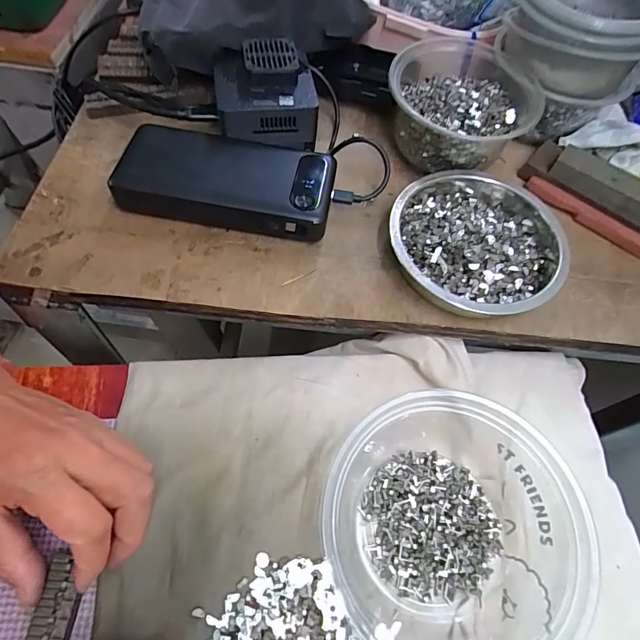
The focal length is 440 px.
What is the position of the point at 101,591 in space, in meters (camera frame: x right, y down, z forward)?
(-0.115, 0.143, 0.230)

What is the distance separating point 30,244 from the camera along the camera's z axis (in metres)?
0.306

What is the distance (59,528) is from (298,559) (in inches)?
4.85

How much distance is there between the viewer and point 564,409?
31.5cm

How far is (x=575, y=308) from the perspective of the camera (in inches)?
12.51

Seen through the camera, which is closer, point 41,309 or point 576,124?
point 41,309

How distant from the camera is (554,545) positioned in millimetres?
273

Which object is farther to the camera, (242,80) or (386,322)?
(242,80)

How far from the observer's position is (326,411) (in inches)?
11.52

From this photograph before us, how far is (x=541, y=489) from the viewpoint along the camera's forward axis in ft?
0.942

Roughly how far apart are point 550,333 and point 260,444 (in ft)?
0.694

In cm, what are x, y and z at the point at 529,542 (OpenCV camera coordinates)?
(13.1, 13.9, 27.3)

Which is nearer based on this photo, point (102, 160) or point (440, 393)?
point (440, 393)

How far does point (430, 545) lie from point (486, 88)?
338mm

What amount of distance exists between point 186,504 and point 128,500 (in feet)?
0.149

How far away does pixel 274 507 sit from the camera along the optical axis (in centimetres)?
25.7

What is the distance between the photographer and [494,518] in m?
0.268

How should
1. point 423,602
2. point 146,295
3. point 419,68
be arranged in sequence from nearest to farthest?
1. point 423,602
2. point 146,295
3. point 419,68

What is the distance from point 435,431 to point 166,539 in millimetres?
177

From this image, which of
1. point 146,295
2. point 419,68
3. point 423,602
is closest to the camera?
point 423,602

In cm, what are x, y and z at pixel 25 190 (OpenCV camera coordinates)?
(-80.1, -35.2, 118.7)

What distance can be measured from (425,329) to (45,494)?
23.6 centimetres

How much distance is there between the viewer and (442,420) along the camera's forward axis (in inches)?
11.59
